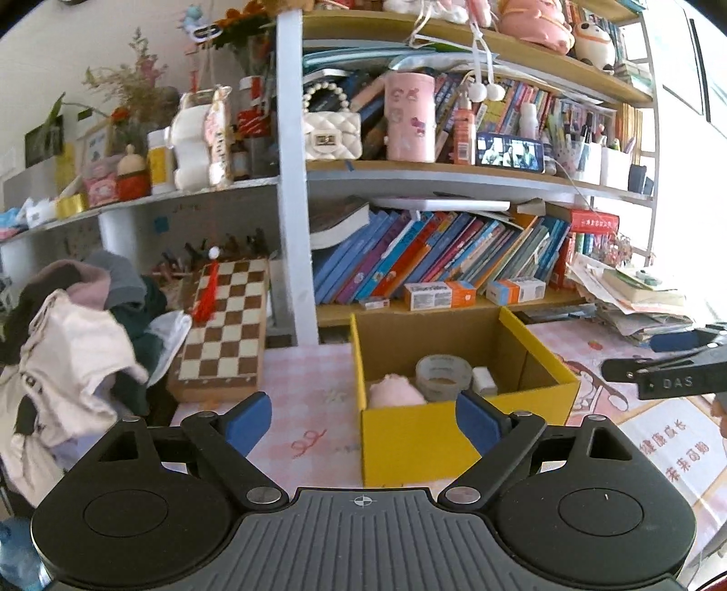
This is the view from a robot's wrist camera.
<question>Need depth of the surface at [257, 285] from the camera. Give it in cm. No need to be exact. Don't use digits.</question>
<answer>Fifty-seven centimetres.</answer>
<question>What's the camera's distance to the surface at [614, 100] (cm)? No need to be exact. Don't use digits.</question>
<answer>Sixty centimetres.</answer>
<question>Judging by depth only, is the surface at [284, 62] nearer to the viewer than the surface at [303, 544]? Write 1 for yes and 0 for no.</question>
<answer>0</answer>
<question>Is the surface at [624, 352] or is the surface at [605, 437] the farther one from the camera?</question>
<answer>The surface at [624, 352].</answer>
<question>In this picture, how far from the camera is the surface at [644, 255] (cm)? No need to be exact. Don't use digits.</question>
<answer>Seventy-two centimetres.</answer>
